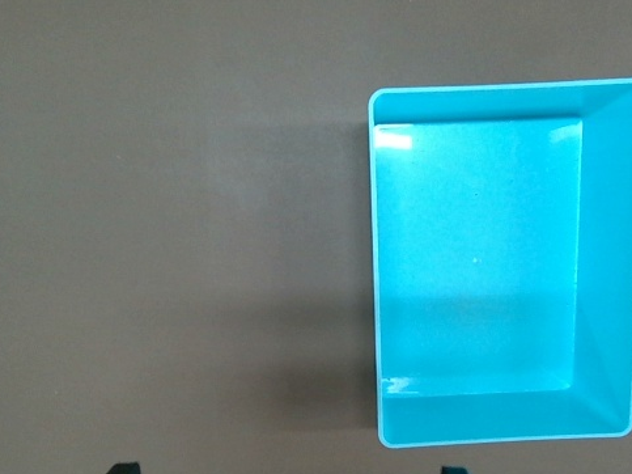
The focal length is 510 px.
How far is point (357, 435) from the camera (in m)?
0.576
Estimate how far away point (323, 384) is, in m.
0.567
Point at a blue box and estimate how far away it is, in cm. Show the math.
Location: (614, 255)
Opposite edges: (510, 86), (521, 441)
Apparent size = sqrt((521 - 510)^2 + (441 - 86)^2) = 355 px
Physical size: about 32.1 cm
Distance = focal length * physical size / apparent size = 510 * 32.1 / 355 = 46.1 cm
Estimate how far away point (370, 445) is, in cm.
57.9
